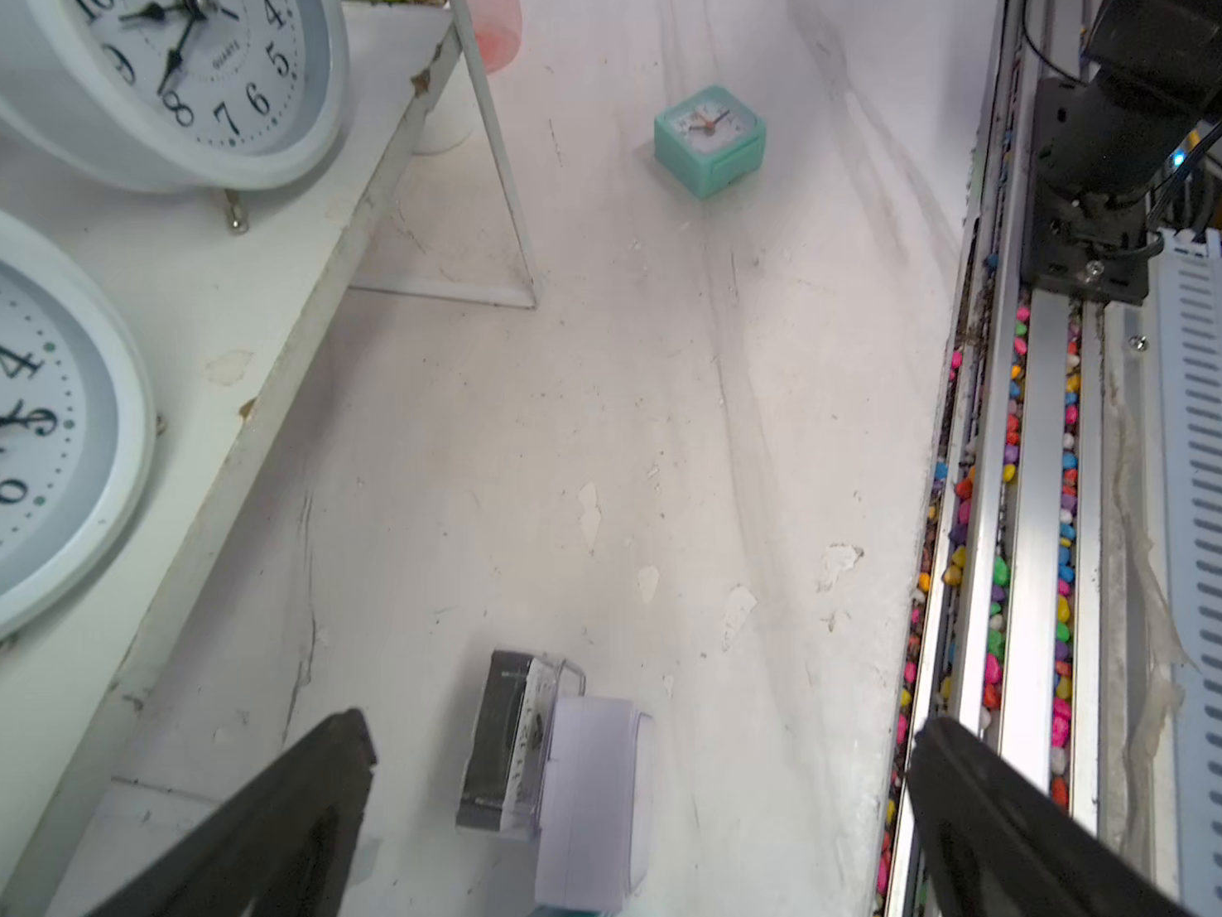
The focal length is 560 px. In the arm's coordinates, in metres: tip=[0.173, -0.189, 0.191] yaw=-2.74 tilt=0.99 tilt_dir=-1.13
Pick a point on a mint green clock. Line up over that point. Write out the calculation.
Mint green clock: at (707, 133)
Where the gripper would land: (674, 765)
Gap right in the image ~ 0.035 m
Gap up in the image ~ 0.367 m
Image right, in the arm's axes = (cos(yaw), sin(yaw)) = (cos(-2.74), sin(-2.74)) = (-0.920, -0.391)
Image up, in the arm's axes = (-sin(yaw), cos(yaw)) = (0.391, -0.920)
Move = gap right * image right + gap up * image up = 0.035 * (-0.920, -0.391) + 0.367 * (0.391, -0.920) = (0.111, -0.351) m
Goal = tip + move = (0.173, -0.189) + (0.111, -0.351) = (0.284, -0.540) m
Length of the move = sqrt(0.111**2 + (-0.351)**2) = 0.368 m
Lined up to begin with (within 0.02 m)? 0.368 >= 0.02, so no
